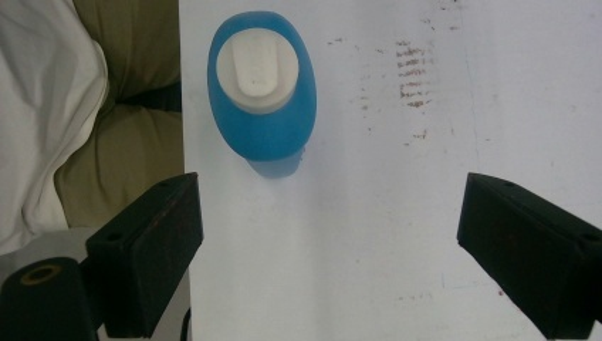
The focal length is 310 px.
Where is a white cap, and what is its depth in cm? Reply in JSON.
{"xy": [257, 61], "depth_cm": 11.4}
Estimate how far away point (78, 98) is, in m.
0.36
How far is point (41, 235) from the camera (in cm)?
37.6
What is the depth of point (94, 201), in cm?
37.2
